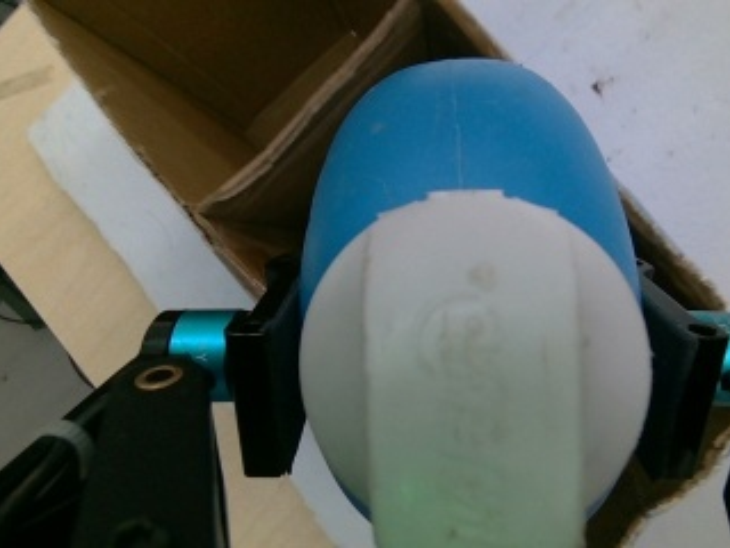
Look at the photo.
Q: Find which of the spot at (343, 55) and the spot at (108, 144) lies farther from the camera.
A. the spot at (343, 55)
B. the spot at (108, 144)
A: B
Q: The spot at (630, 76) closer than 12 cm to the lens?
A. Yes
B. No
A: B
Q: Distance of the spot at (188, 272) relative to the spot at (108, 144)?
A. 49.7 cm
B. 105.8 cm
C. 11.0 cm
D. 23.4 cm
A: C
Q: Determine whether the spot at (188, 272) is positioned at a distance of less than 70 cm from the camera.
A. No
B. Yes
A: B
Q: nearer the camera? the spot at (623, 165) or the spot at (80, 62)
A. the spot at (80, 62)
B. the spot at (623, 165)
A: A
